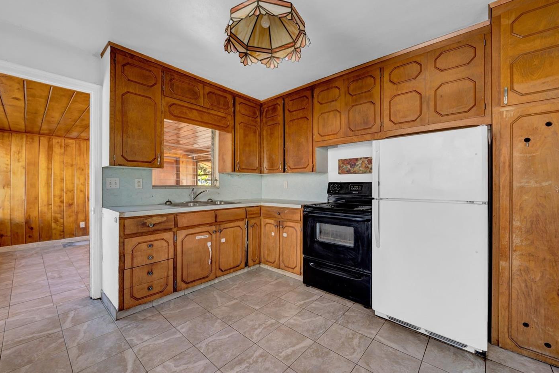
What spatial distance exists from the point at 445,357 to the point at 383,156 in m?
1.48

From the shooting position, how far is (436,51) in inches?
89.2

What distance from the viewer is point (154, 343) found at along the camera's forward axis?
1.76 meters

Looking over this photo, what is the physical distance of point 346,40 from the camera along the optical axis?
2.23m

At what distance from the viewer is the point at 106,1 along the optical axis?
1706 mm

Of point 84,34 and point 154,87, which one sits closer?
point 84,34

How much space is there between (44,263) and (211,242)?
2.91 m

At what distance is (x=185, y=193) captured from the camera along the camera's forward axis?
3159 mm

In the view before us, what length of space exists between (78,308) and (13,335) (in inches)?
18.2

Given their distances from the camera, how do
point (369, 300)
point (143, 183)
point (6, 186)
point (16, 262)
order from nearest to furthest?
point (369, 300) < point (143, 183) < point (16, 262) < point (6, 186)

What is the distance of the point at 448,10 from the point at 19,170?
6605mm

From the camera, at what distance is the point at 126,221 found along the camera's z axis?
2066mm

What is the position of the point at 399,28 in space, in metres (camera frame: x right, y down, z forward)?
(0.97, -1.28, 2.08)

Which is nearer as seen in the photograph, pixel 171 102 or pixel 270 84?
pixel 171 102

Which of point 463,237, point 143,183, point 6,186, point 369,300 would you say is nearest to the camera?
point 463,237

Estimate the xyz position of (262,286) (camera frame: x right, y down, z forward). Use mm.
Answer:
(-196, 1120, 2780)

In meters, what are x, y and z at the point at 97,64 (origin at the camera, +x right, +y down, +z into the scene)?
(-1.82, -1.21, 2.43)

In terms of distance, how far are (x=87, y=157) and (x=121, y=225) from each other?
428 centimetres

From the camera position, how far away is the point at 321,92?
3022mm

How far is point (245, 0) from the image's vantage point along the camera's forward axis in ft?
5.66

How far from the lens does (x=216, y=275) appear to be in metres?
2.79

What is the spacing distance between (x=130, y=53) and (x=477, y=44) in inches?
118

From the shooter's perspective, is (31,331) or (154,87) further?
(154,87)
